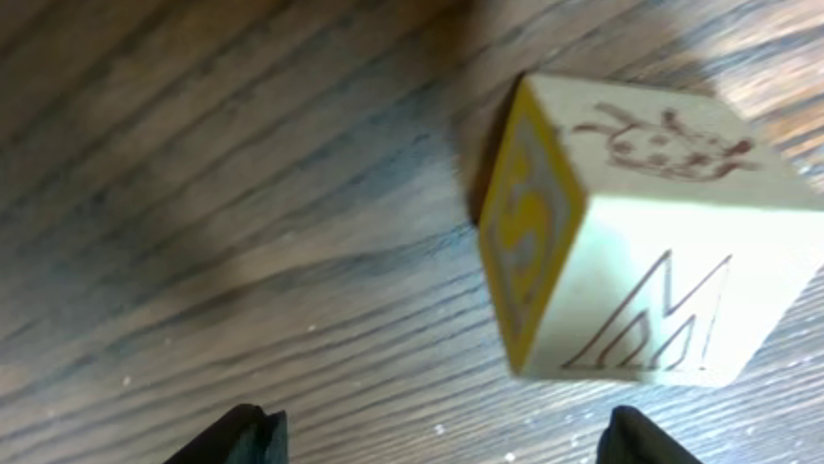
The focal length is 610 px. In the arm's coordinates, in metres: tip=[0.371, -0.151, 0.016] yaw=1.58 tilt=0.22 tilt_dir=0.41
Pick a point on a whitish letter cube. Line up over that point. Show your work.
Whitish letter cube: at (659, 233)
Going straight down, the gripper lands at: (407, 327)
Gap right in the picture ≈ 0.025 m
Gap up in the picture ≈ 0.046 m
Picture right, in the arm's axes = (cos(yaw), sin(yaw)) = (cos(1.58), sin(1.58)) = (-0.009, 1.000)
Picture up, in the arm's axes = (-sin(yaw), cos(yaw)) = (-1.000, -0.009)
Move = gap right · picture right + gap up · picture up = 0.025 · (-0.009, 1.000) + 0.046 · (-1.000, -0.009) = (-0.046, 0.025) m
Goal = tip + move = (0.371, -0.151) + (-0.046, 0.025) = (0.325, -0.126) m
Length of the move = √((-0.046)² + 0.025²) = 0.052 m
Lined up to begin with (within 0.02 m)? 0.052 ≥ 0.02, so no
